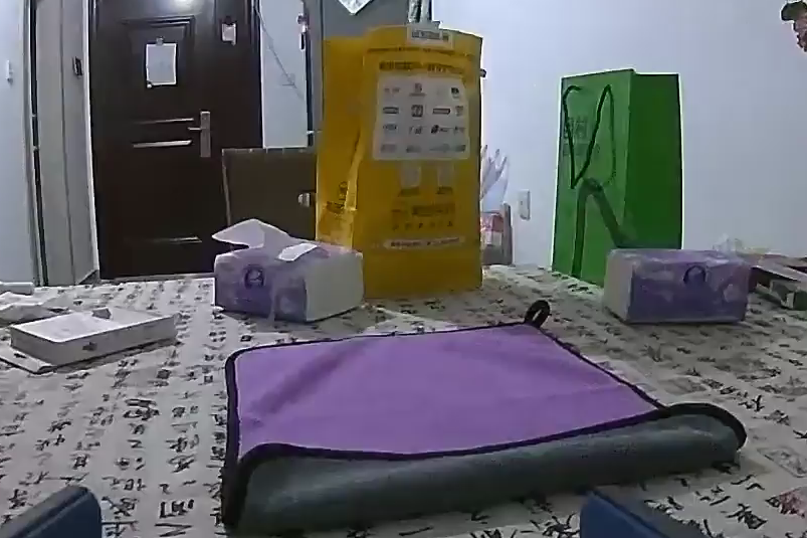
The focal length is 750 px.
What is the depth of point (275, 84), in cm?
494.0
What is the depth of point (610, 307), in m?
0.78
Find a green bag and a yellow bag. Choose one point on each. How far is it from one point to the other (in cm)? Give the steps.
Green bag: at (617, 193), depth ~ 86.9 cm
Yellow bag: at (399, 130), depth ~ 81.0 cm
Difference in the image plane ~ 27.8 cm
Depth difference = 86.9 - 81.0 = 5.9 cm
Total distance = sqrt(difference in the image plane**2 + depth difference**2) = sqrt(27.8**2 + 5.9**2) = 28.4 cm
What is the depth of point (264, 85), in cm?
494.9
